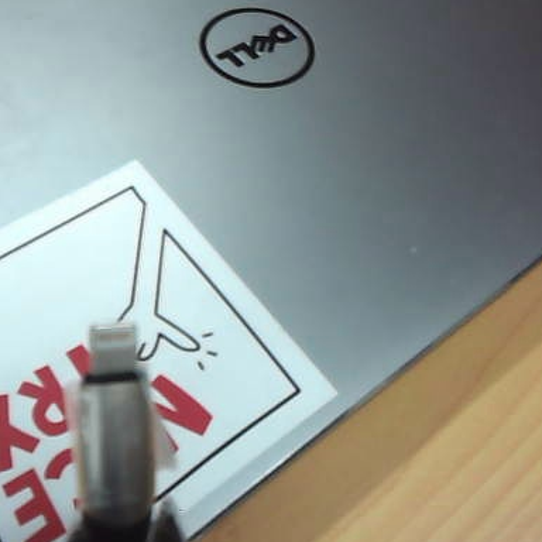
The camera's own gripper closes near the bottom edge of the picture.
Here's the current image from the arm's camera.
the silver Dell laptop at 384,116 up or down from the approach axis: Up.
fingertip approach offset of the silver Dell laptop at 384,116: 14.4 cm.
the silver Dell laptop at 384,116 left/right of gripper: Right.
